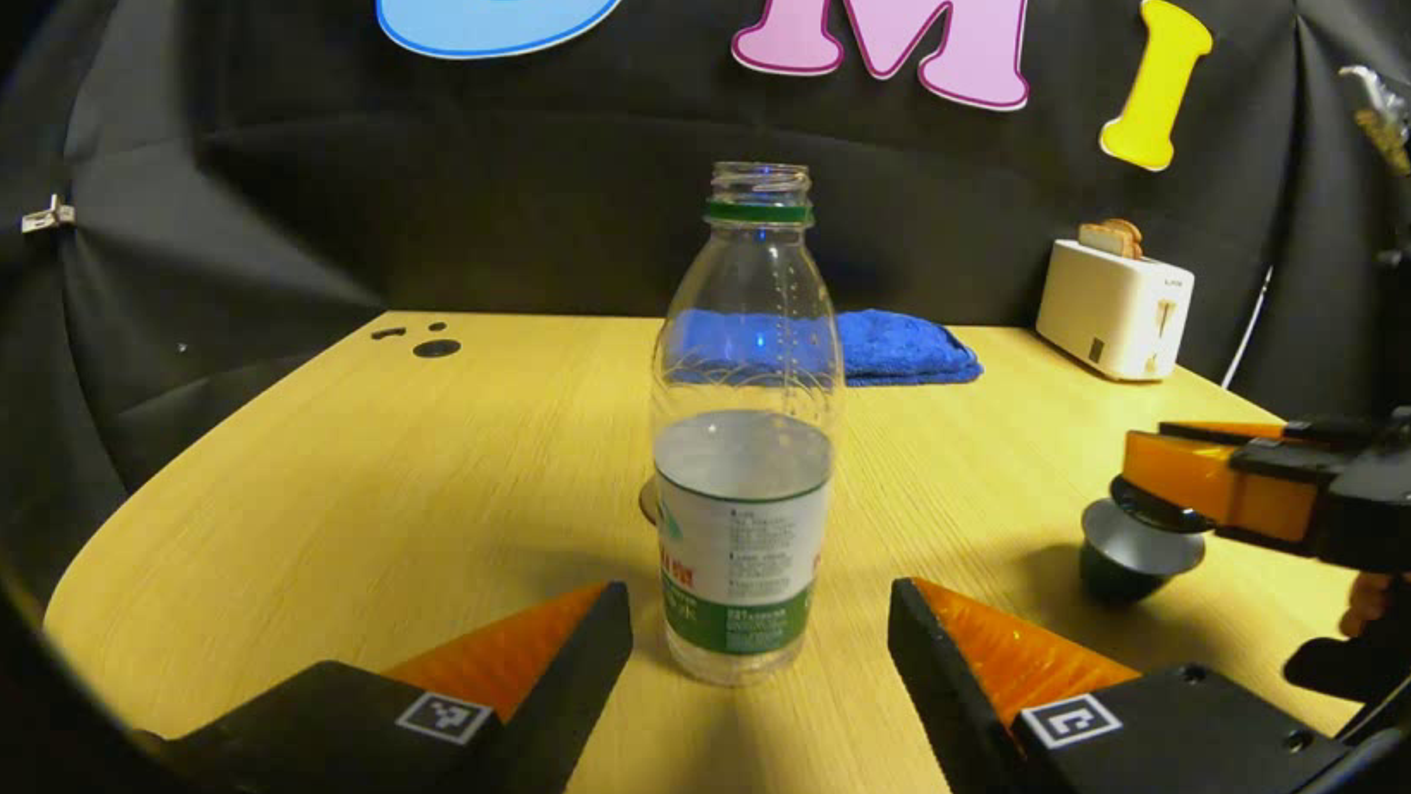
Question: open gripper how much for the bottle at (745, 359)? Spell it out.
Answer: Five centimetres.

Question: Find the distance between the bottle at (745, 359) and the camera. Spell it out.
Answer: Fifteen centimetres.

